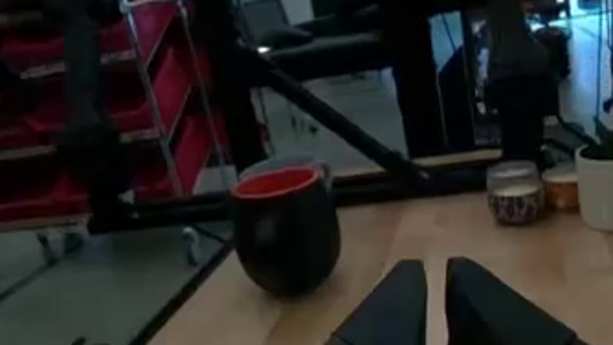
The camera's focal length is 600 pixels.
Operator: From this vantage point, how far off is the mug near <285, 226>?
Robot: It's 561 mm away.
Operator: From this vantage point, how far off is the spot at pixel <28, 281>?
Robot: It's 2951 mm away.
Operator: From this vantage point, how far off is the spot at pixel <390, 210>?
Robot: It's 761 mm away.
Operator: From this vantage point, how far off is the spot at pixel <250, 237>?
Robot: It's 572 mm away.
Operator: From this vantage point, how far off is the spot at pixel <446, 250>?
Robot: It's 606 mm away.
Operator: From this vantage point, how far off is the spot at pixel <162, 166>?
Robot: It's 3318 mm away.
